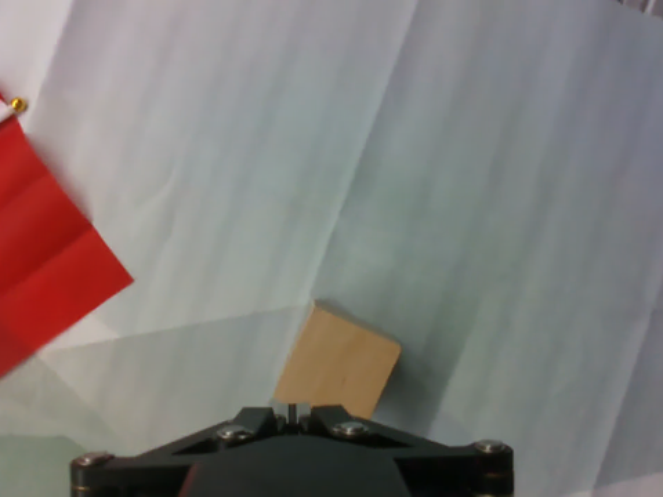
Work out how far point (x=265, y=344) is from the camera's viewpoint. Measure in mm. 425 mm
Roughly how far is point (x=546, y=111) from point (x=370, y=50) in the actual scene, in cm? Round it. 13 cm
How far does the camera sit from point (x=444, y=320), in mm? 432 mm
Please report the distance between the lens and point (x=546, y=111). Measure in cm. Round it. 43 cm
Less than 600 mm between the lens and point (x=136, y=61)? Yes
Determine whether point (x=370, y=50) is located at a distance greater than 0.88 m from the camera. No
